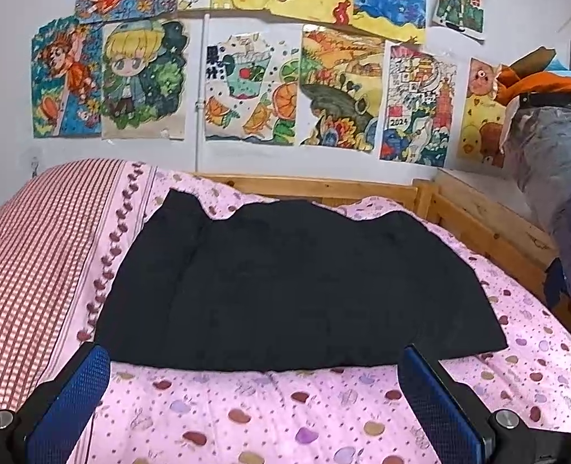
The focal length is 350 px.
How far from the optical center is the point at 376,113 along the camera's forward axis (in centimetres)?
99.9

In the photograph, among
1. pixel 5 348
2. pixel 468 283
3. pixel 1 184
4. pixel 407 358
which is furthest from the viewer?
pixel 1 184

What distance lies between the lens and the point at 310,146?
1015mm

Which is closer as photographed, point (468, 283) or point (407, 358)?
point (407, 358)

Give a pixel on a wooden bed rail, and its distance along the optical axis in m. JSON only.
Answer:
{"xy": [485, 220], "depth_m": 0.821}

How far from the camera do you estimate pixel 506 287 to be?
53.2cm

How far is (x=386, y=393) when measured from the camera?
0.313m

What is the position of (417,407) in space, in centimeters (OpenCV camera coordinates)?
(4.2, 5.3, 9.2)

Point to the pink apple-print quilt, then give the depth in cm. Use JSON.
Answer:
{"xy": [270, 451], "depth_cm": 24.0}

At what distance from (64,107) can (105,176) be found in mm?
498

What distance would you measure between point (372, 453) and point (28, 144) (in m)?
1.175

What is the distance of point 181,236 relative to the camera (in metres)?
0.449

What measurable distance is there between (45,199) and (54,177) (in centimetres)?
7.5

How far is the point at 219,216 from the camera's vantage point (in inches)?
26.85

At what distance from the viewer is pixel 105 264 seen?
46.0cm

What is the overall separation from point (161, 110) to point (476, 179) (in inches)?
39.52

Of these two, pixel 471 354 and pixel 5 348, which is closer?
pixel 5 348

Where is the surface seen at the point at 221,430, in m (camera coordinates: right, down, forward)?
(-0.051, 0.167, 0.254)

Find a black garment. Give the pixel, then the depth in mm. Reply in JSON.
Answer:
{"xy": [292, 287], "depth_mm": 382}

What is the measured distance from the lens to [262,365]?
34.7 centimetres
